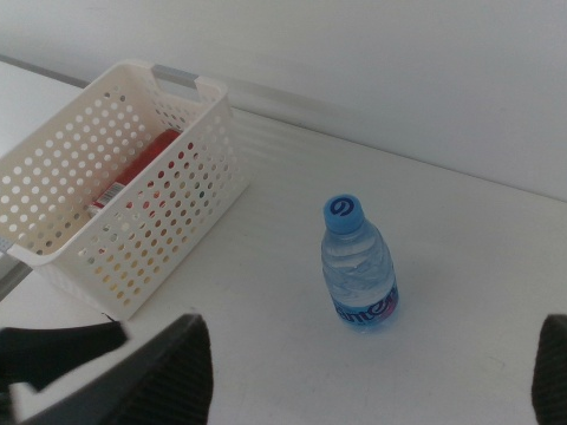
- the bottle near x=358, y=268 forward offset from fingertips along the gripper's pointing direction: 309 mm
